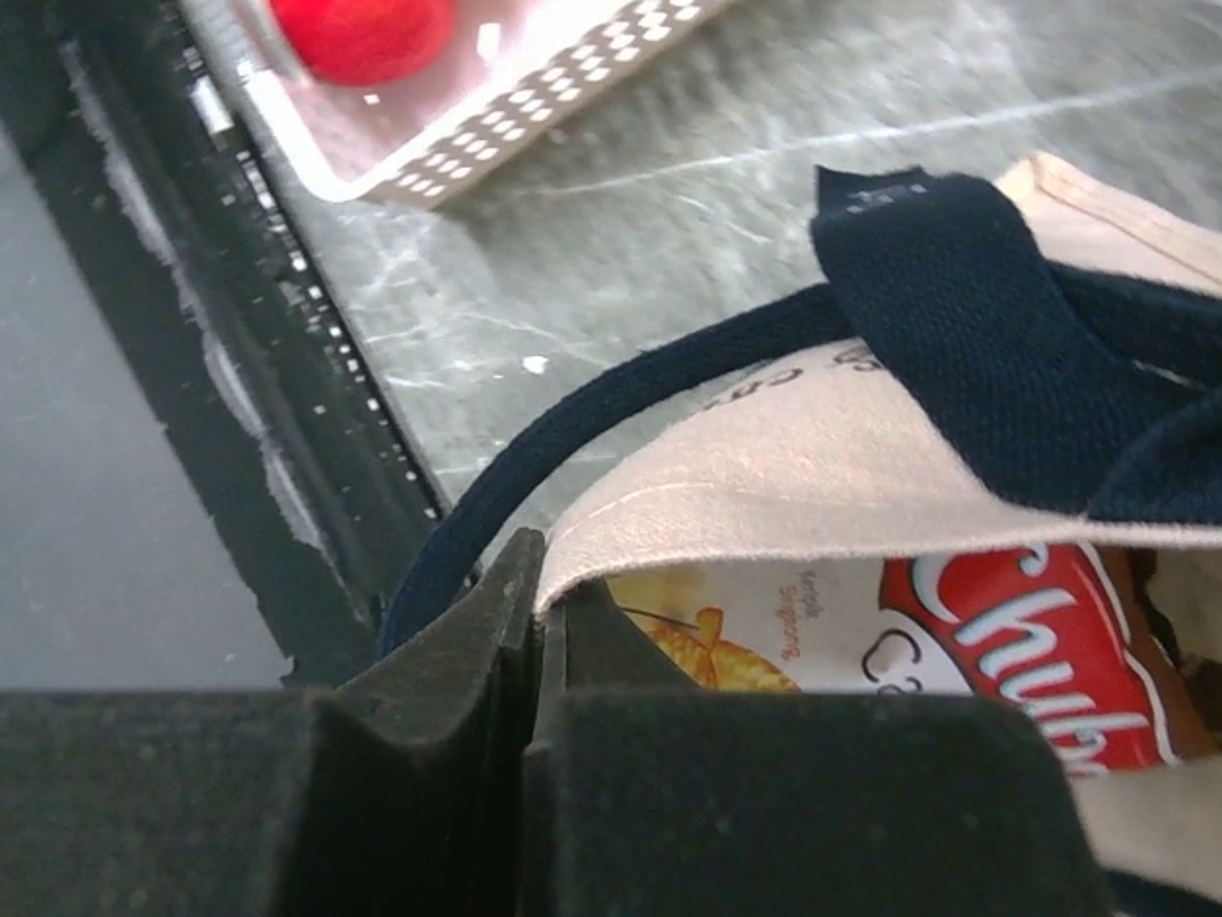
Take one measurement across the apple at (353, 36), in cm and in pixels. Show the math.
True size ≈ 7.0 cm
Edge pixels: (285, 36), (452, 36)
Apparent size = 452 - 285 = 167 px
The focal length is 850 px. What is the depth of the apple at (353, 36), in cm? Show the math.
Distance from the camera = focal length · true size / apparent size = 850 · 7.0 / 167 = 35.6 cm
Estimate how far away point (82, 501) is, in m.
0.467
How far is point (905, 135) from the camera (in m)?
0.362
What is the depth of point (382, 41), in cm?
35.5
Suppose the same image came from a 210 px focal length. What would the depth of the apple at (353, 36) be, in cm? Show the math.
Distance from the camera = focal length · true size / apparent size = 210 · 7.0 / 167 = 8.8 cm
